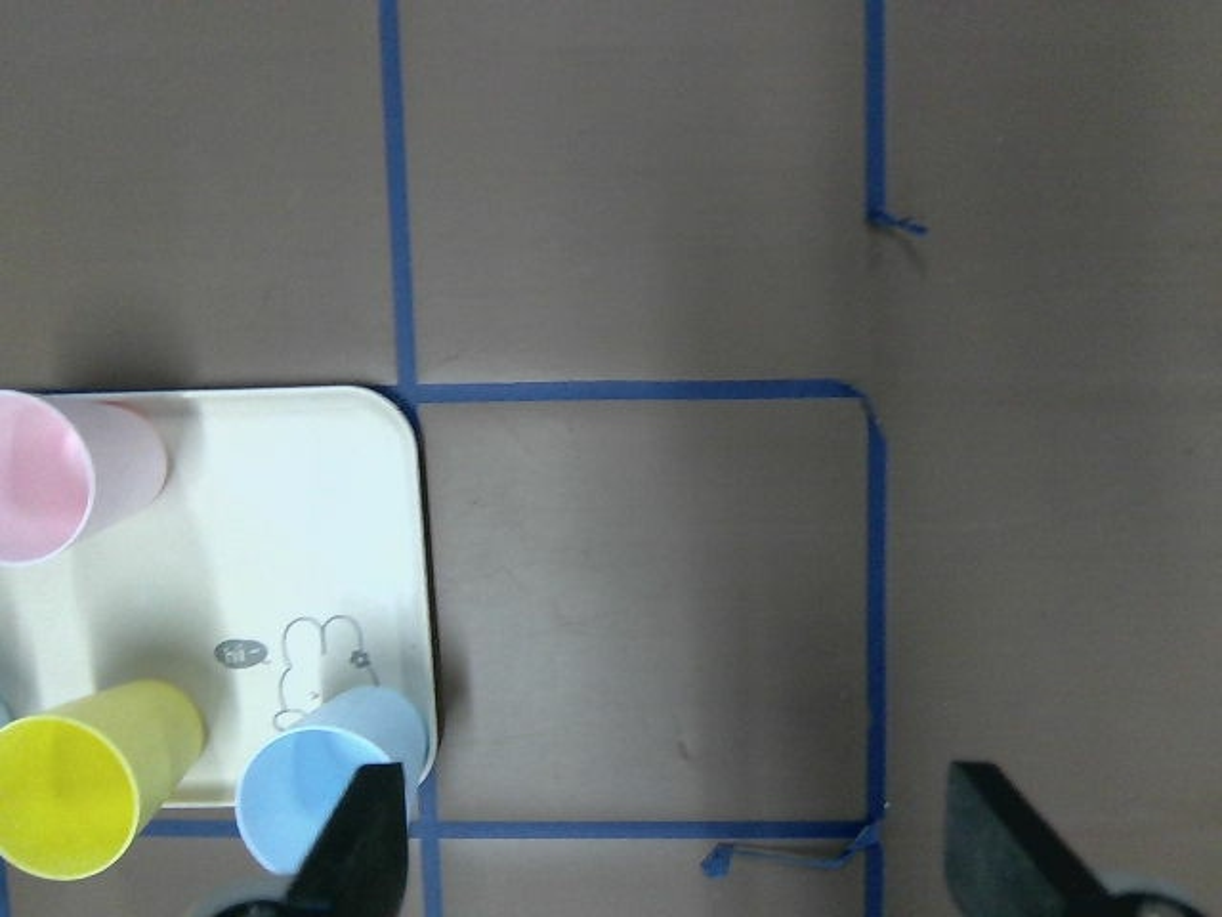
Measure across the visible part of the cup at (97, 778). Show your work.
Actual span ~ 7.1 cm
Opposite edges: (71, 701), (123, 853)
Apparent span = sqrt((123 - 71)**2 + (853 - 701)**2) = 161 px
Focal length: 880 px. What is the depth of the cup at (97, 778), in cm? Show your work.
Depth = focal length * actual span / apparent span = 880 * 7.1 / 161 = 38.8 cm
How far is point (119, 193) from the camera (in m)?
0.43
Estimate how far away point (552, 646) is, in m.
0.46
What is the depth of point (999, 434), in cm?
44.0
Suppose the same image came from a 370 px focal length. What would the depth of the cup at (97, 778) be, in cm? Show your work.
Depth = focal length * actual span / apparent span = 370 * 7.1 / 161 = 16.3 cm
